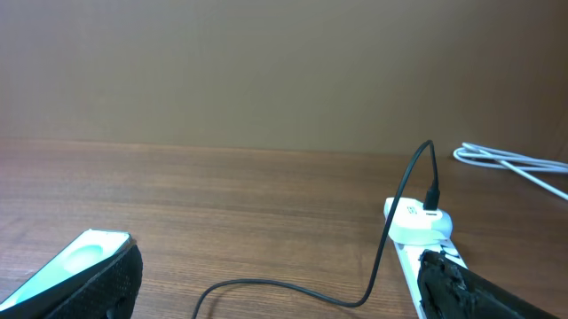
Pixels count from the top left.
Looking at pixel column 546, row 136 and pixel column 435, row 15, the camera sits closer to pixel column 435, row 15.
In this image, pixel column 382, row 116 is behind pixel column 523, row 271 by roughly 26.3 centimetres.
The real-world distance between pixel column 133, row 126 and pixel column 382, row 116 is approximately 54.9 centimetres.
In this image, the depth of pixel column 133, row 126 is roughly 65.2 centimetres.
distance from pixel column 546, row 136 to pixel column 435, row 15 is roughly 34.8 centimetres
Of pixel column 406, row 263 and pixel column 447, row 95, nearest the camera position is pixel column 406, row 263.
